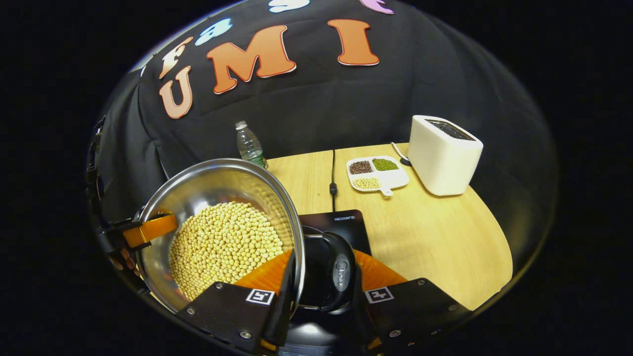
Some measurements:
Q1. Compute the depth of the surface at [220, 170] in camera coordinates. Use cm. Round it. Leave out the unit.
A1. 19

Q2. Which is farther from the spot the photo was taken from, the surface at [398, 288] or the surface at [180, 223]?
A2. surface at [180, 223]

Q3. does the camera sit more than 43 centimeters from the surface at [178, 211]
A3. nope

Q4. Need depth of the surface at [175, 212] from the camera. Use cm. Round it. Leave out the unit.
A4. 19

